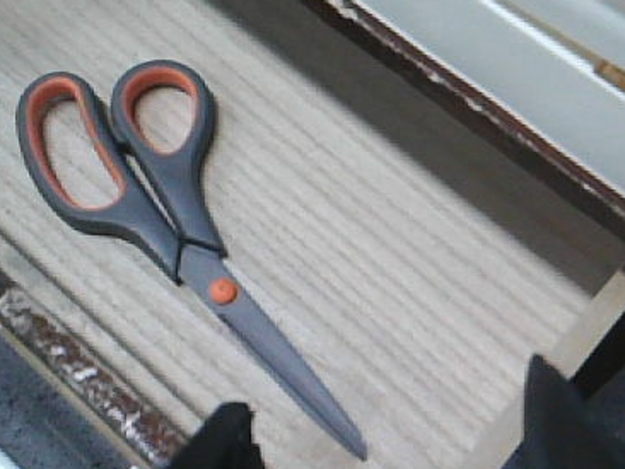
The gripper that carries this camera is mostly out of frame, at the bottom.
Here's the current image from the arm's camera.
Query: How far ahead of the fingertips, in the direction they point, is the drawer near x=414, y=260? Write numbers in words.
Result: two hundred four millimetres
Query: The gripper tips — how far from the scissors near x=183, y=243? Write numbers in words.
Result: two hundred fifteen millimetres
Query: What's the left-right separation from the fingertips to the drawer near x=414, y=260? Write numbers in words.
Result: right nine millimetres
